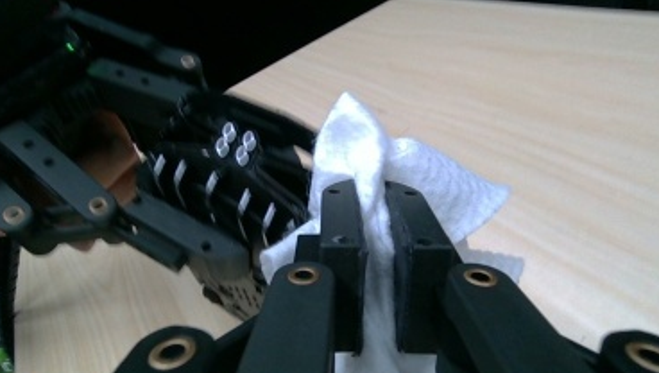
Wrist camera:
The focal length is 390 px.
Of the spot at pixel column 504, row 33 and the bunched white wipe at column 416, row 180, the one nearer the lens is the bunched white wipe at column 416, row 180.
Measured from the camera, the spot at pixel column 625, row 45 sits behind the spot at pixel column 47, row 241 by 9 inches.
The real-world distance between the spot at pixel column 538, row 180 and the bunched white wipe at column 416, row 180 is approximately 7 inches.
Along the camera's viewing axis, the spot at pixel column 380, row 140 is 4 inches out.
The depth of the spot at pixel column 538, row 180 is 10 inches.
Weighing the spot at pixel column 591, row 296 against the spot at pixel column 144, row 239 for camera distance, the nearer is the spot at pixel column 144, row 239.
